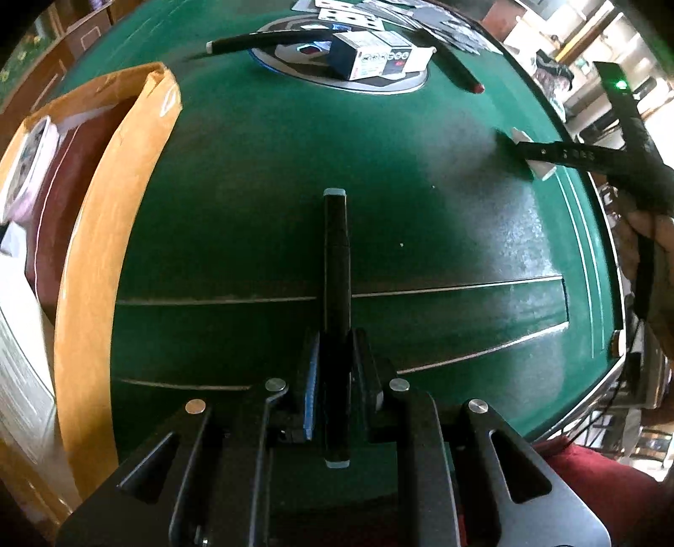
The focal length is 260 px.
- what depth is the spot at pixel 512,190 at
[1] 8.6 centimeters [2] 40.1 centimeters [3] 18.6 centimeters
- 3
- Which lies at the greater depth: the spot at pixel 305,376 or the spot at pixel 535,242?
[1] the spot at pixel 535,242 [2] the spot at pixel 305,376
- 1
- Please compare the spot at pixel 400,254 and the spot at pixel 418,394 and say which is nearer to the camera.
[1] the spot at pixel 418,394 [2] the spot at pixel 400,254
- 1
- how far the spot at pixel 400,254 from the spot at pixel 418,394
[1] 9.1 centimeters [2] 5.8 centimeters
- 1
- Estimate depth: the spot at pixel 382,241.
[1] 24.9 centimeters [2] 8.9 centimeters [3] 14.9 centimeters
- 3
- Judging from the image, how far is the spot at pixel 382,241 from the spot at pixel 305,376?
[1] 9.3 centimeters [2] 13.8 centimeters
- 1
